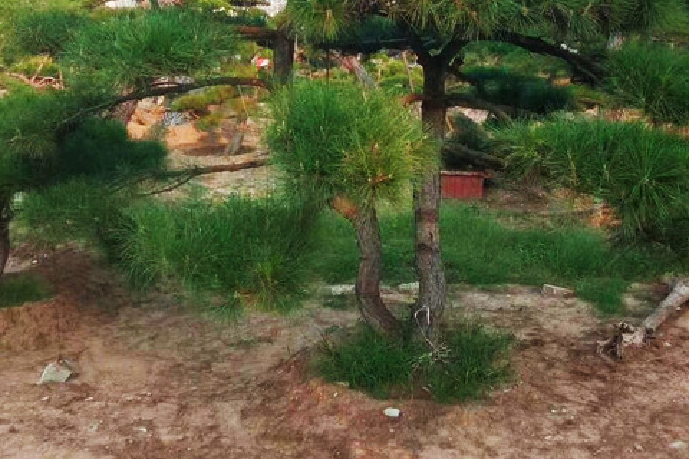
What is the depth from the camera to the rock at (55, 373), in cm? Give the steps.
Edge pixels: (39, 374), (75, 374)
True size parallel to the image plane ≈ 18.9 cm
Size in the image = 75 - 39 = 36 px
Focal length ≈ 820 px
Depth = focal length * true size / size in the image = 820 * 18.9 / 36 = 430.5 cm
